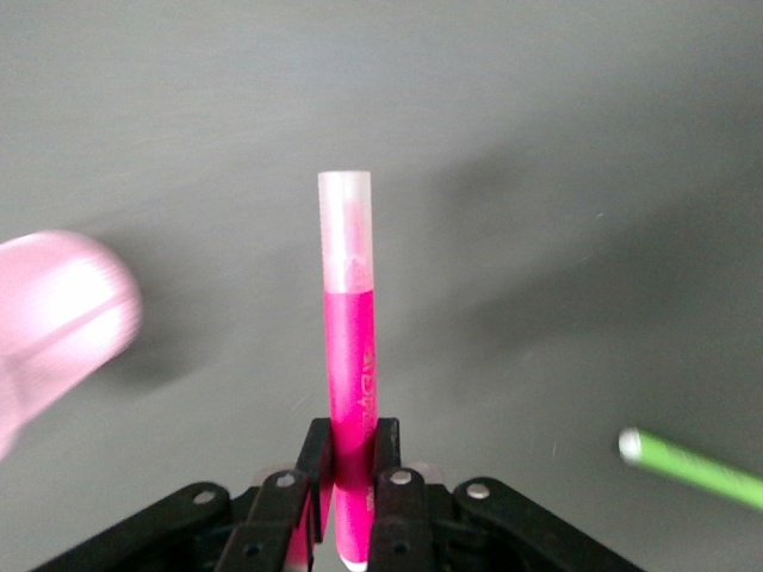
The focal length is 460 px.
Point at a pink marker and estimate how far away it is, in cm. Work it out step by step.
Position in the image: (351, 346)
Endpoints: (326, 372), (375, 370)
Apparent size = sqrt((375 - 326)**2 + (372 - 370)**2) = 49 px
Real size ~ 1.5 cm
Depth = focal length * real size / apparent size = 460 * 1.5 / 49 = 14.1 cm
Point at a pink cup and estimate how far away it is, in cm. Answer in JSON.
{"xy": [54, 322], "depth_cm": 20.8}
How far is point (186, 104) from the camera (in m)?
0.225
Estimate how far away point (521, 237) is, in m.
0.243
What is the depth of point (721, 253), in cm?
24.3
